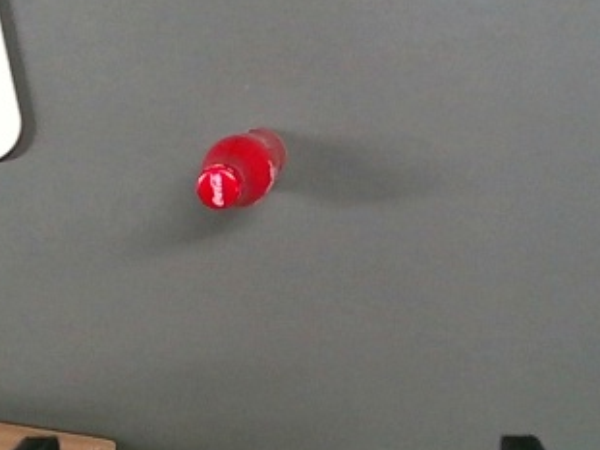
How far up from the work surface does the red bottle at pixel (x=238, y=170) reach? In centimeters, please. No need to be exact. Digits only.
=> 16
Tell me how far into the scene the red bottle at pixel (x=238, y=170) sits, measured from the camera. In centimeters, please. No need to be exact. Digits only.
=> 49
